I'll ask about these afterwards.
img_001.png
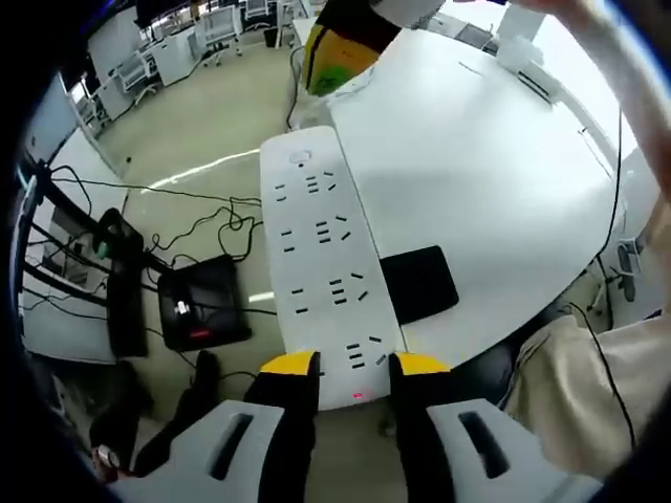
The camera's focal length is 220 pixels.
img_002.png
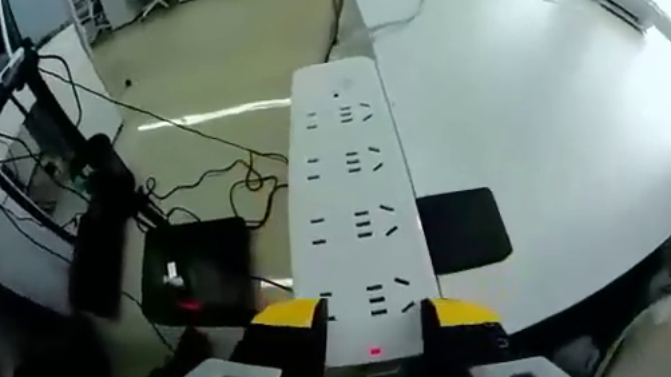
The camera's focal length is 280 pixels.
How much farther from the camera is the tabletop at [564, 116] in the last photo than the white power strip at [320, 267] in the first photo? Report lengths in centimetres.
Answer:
9.1 centimeters
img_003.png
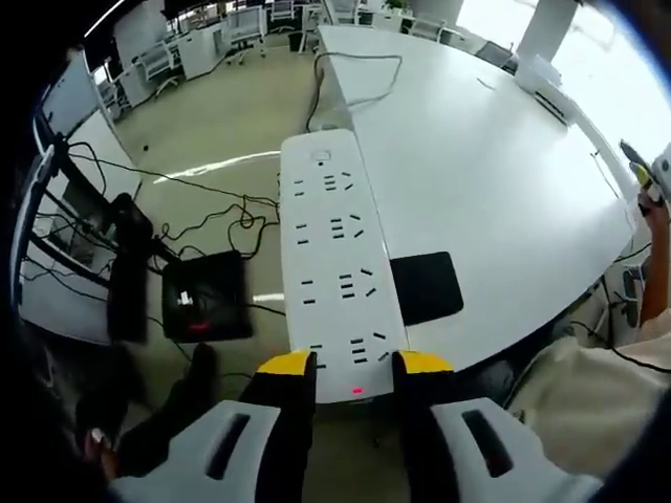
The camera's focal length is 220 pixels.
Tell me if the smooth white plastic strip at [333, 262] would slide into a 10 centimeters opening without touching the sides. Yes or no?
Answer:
yes
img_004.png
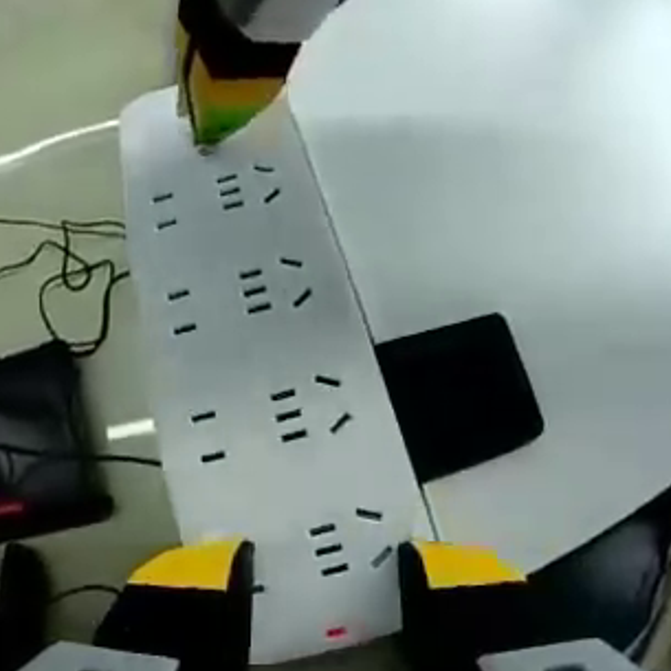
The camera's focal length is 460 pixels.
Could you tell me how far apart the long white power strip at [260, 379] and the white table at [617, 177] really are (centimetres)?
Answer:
22.3 centimeters
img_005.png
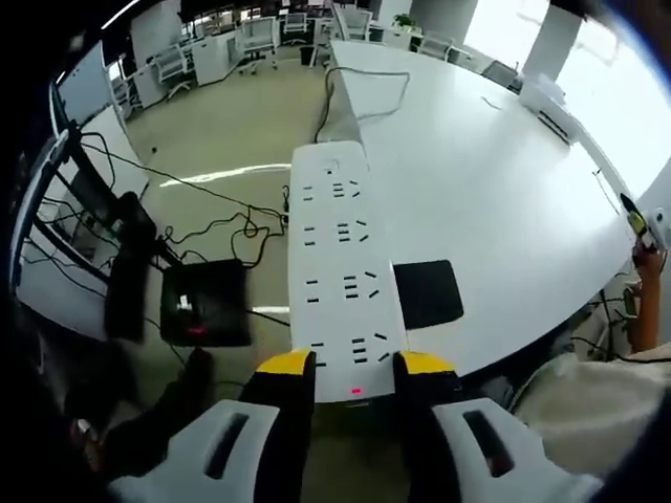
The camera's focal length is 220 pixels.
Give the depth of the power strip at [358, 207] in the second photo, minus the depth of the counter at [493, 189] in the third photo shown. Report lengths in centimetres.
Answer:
-5.7 centimeters
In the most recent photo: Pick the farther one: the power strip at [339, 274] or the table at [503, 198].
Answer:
the table
